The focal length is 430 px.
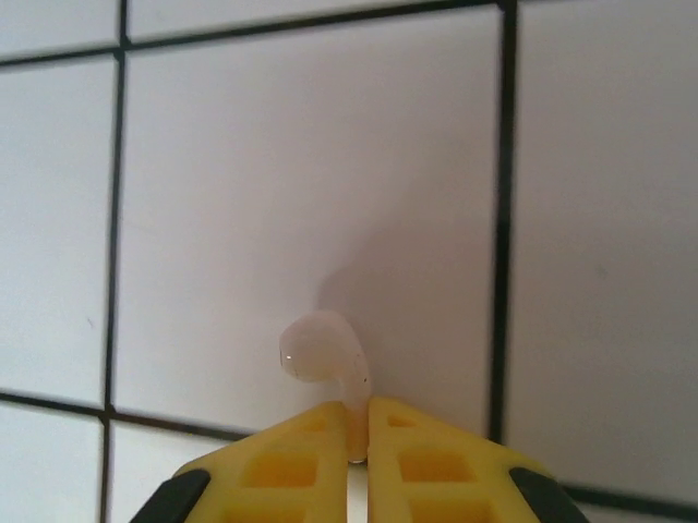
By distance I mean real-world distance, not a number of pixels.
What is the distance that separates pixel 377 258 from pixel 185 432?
6.6 cm

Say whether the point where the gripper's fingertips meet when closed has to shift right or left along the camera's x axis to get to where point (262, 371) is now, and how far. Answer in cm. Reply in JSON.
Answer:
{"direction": "left", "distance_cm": 2.3}

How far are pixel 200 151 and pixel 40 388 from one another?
8.3 centimetres

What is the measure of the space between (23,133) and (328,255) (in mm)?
102

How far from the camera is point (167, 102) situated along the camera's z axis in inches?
4.36

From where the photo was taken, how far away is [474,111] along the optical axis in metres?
0.09

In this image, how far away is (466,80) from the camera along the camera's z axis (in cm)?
9.0

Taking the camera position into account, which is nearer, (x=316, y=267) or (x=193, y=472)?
(x=193, y=472)

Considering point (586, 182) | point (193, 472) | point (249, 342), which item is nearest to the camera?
point (193, 472)

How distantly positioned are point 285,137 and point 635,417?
9.3 centimetres

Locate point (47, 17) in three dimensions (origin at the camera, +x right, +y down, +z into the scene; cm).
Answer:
(-8.7, -7.1, 12.3)

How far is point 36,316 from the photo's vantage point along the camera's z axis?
0.12 metres

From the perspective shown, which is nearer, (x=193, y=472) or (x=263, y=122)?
(x=193, y=472)

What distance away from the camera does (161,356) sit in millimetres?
110

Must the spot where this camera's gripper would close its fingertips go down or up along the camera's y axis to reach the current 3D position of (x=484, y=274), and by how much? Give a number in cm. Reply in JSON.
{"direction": "up", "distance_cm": 3.3}

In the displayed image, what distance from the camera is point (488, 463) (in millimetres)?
64

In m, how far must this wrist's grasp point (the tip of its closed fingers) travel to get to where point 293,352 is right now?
0.02

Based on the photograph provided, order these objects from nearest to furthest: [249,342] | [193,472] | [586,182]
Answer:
1. [193,472]
2. [586,182]
3. [249,342]

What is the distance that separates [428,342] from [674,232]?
5.0 cm

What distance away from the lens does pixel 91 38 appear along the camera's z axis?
0.388 feet

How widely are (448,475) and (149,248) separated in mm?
89

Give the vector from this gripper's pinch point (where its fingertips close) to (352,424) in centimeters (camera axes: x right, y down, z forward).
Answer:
(-0.1, 0.0, 0.0)

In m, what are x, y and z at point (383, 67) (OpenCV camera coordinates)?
(0.008, -0.044, 0.095)

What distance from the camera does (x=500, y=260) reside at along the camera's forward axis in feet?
0.29

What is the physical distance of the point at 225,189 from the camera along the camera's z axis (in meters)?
0.11

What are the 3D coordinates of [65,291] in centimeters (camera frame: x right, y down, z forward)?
(-7.9, 0.7, 12.0)

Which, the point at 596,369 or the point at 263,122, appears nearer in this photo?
the point at 596,369
